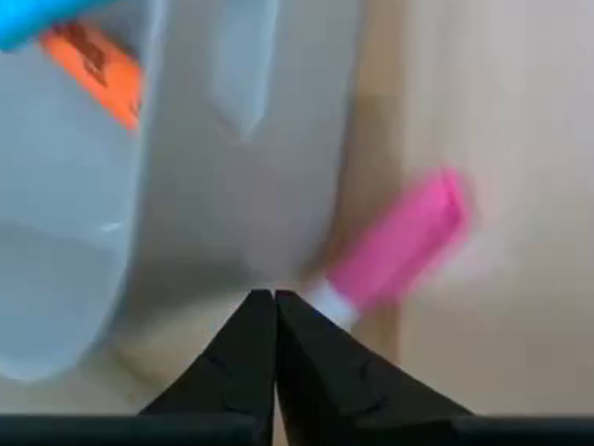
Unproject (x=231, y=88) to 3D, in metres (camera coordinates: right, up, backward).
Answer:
(-0.018, 0.037, -0.137)

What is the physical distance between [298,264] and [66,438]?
0.322 ft

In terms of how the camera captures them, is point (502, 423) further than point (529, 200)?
No

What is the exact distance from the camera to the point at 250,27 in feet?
0.451

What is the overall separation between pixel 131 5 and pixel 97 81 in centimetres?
3.4

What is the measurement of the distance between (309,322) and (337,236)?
0.051 m

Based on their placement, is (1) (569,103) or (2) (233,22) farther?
(2) (233,22)

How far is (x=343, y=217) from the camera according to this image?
0.137m

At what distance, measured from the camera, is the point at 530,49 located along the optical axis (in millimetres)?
119

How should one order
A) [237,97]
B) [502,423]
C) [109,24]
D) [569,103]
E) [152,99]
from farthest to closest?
[109,24] → [237,97] → [569,103] → [152,99] → [502,423]

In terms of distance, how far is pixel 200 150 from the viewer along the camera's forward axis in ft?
0.310

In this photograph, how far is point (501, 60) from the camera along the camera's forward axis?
0.399ft

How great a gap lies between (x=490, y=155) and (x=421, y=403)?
0.246ft

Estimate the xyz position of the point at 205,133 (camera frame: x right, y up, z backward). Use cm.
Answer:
(-1.8, 1.7, -9.5)

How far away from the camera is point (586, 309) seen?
11.3cm

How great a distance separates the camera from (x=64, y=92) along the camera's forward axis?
0.185m

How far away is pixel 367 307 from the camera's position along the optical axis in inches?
4.97

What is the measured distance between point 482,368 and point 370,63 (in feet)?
0.261

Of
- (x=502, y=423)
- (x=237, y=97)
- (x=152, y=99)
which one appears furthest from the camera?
(x=237, y=97)

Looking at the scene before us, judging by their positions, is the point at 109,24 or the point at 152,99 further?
the point at 109,24

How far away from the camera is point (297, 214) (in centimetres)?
12.6

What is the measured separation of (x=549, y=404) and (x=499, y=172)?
0.051 meters

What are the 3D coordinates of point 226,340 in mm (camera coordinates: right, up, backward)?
(-11, -19, -79)
